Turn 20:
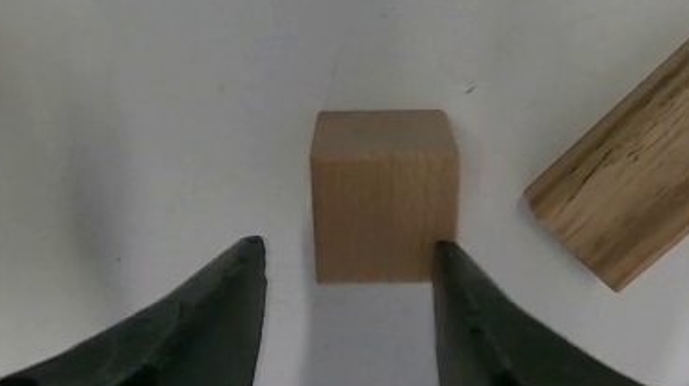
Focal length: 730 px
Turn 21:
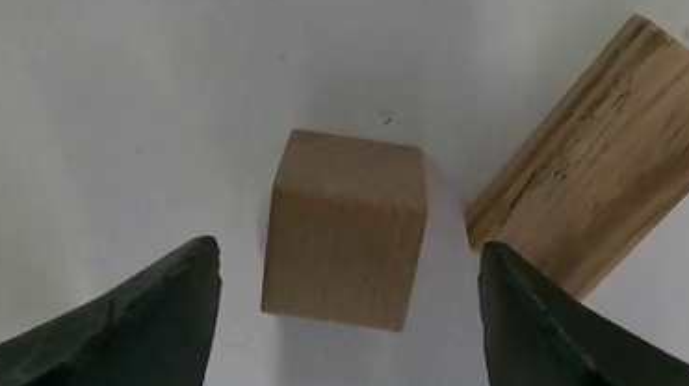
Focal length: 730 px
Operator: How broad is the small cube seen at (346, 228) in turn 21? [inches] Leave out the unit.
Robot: 1.1
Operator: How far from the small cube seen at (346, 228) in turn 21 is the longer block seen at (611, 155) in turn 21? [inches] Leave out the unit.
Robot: 2.2
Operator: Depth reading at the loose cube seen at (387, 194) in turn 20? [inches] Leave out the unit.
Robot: 5.8
